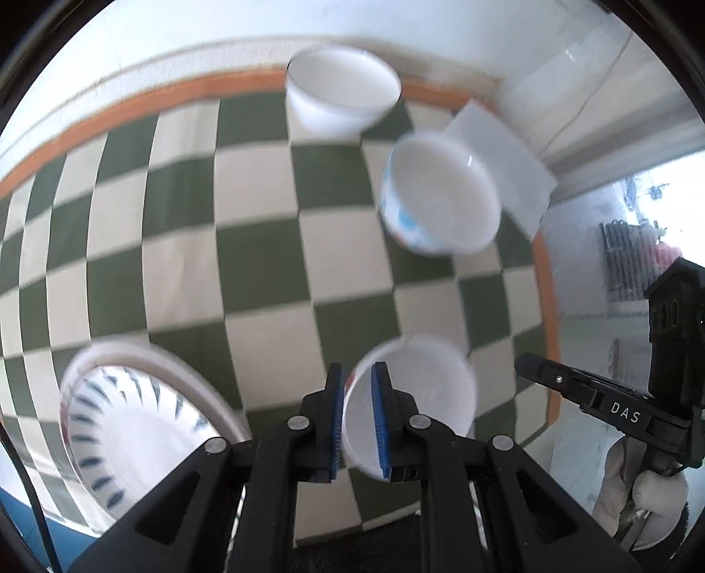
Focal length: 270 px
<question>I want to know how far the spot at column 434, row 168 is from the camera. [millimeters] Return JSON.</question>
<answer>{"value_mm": 231}</answer>
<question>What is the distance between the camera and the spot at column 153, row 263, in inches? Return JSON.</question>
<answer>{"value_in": 7.3}</answer>
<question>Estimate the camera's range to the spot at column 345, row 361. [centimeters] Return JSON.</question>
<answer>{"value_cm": 23.4}</answer>
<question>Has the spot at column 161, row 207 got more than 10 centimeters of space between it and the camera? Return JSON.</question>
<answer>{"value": true}</answer>
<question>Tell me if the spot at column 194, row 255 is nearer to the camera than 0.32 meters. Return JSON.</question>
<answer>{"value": true}</answer>
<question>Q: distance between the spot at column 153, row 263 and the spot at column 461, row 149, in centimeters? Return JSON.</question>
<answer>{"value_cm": 30.3}</answer>
